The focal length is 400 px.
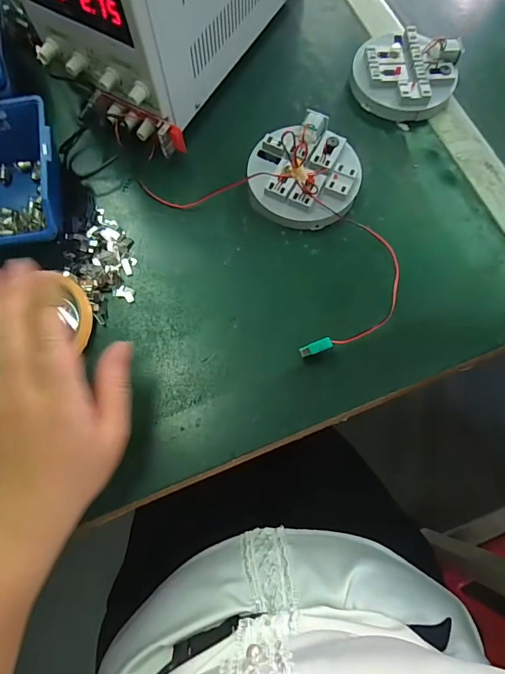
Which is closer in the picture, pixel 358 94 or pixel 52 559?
pixel 52 559

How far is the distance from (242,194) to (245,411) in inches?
7.93

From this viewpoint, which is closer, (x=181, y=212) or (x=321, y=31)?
(x=181, y=212)

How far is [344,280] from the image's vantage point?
1.135 ft

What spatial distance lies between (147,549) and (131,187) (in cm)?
39.9

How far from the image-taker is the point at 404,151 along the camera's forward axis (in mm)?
395

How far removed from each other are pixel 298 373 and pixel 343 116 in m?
0.274

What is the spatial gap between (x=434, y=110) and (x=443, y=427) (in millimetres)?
923

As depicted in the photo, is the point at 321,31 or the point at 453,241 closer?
the point at 453,241

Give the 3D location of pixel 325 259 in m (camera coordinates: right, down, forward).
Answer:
(0.065, -0.069, 0.356)

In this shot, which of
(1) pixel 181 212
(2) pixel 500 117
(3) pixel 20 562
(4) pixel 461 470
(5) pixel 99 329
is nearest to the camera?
(3) pixel 20 562

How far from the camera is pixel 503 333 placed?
1.128 ft

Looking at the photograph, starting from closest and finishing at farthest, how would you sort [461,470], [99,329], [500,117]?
[99,329] → [500,117] → [461,470]

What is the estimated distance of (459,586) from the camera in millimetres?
774

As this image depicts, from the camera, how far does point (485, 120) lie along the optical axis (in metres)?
0.430

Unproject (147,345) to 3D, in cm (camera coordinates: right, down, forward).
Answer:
(-8.8, 0.7, 33.5)

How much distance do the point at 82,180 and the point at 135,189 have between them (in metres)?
0.052

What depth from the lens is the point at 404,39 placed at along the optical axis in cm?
41.2

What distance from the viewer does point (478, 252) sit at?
36.2 cm

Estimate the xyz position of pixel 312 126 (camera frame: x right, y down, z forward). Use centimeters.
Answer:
(5.5, -19.2, 36.5)

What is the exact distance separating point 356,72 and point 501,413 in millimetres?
917

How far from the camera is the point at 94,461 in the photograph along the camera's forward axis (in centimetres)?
25.0

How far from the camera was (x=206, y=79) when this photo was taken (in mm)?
383
